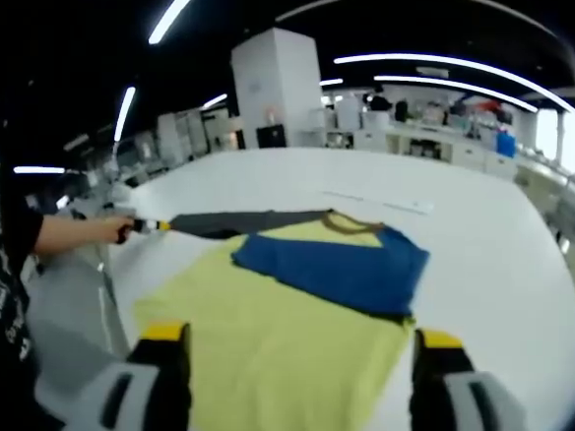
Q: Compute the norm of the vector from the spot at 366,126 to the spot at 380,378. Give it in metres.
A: 2.482 metres
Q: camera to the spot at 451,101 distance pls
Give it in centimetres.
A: 402.0 centimetres
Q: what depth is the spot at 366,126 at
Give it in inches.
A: 84.3 inches
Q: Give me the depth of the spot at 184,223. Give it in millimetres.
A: 527 millimetres
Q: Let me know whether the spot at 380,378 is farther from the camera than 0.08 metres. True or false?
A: true
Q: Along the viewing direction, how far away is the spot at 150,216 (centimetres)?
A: 64.8 centimetres
